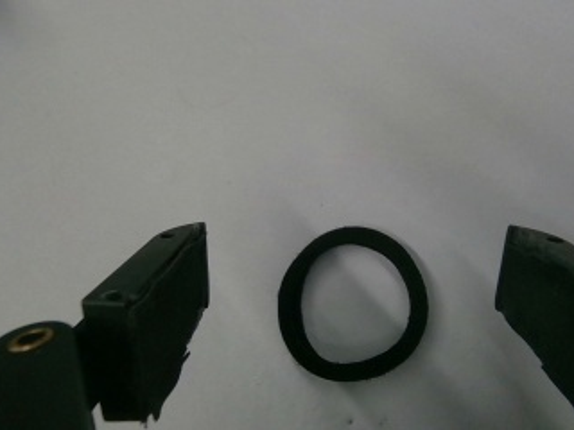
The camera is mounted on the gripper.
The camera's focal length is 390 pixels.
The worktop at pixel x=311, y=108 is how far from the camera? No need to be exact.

6 inches.

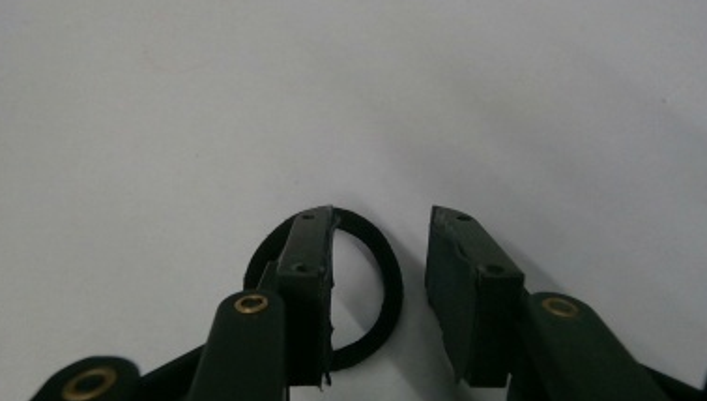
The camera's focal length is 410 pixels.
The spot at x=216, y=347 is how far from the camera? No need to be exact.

2 inches.

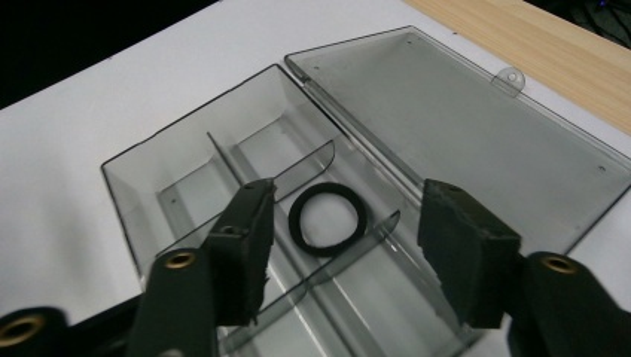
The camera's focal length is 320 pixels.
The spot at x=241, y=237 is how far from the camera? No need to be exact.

3 inches.

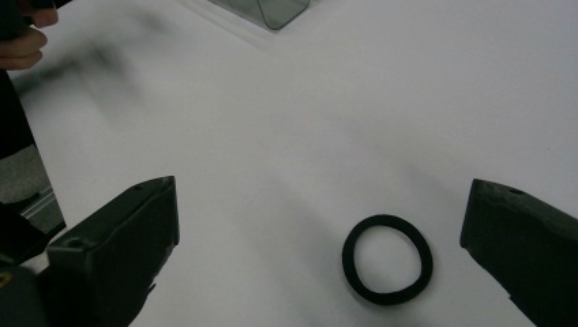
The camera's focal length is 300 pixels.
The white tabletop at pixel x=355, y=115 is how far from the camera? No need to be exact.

8 inches.

